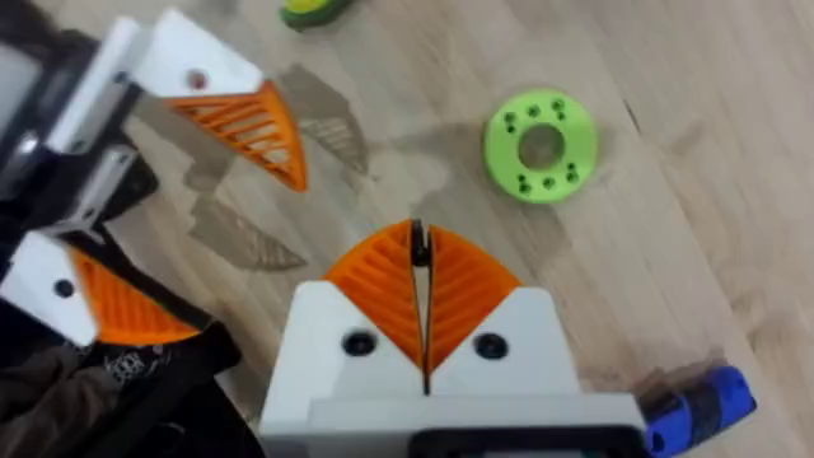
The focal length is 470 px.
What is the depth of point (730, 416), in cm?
38.8
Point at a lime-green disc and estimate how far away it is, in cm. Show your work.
Location: (541, 144)
Endpoints: (501, 187), (581, 106)
Size in pixels = sqrt((581 - 501)^2 + (187 - 106)^2) = 114 px
Actual size ≈ 8.7 cm
Distance = focal length * actual size / size in pixels = 470 * 8.7 / 114 = 35.9 cm
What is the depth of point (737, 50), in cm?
36.3
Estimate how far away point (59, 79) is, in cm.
21.5
